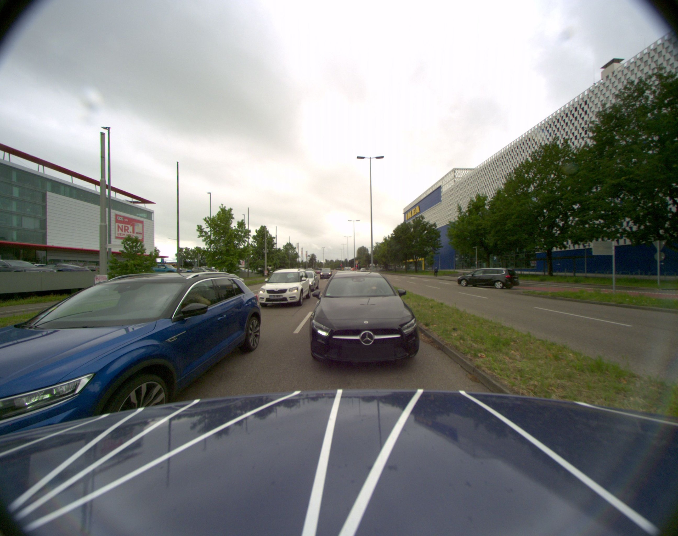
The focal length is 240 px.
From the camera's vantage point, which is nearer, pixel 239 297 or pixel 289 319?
pixel 239 297

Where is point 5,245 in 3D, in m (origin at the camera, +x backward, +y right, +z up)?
(-49.37, -69.39, 5.31)

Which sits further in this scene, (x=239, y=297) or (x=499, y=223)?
(x=499, y=223)

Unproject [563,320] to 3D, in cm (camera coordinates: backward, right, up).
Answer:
(-733, 687, -152)

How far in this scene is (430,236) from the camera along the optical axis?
6125 centimetres

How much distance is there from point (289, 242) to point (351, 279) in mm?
72361

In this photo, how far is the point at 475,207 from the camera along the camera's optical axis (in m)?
41.6

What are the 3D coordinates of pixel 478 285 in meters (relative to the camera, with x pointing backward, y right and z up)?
(-19.69, 11.38, -1.20)

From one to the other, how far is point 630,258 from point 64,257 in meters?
117

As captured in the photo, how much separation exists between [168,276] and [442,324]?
31408 mm

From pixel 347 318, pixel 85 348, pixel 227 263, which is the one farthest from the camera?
pixel 227 263

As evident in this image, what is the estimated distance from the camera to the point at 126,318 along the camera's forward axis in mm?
3605

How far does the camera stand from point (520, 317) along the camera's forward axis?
7.69 meters

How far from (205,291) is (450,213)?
85.1m

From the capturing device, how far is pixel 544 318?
301 inches

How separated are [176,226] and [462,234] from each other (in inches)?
1537

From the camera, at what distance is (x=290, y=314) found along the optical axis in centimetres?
903

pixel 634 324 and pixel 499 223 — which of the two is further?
pixel 499 223

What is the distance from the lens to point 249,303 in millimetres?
4761

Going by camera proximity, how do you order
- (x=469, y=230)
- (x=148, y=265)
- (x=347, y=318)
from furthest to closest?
(x=469, y=230) > (x=148, y=265) > (x=347, y=318)

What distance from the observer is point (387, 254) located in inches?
2982

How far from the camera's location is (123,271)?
1739 cm

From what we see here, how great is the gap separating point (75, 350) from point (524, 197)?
3638cm
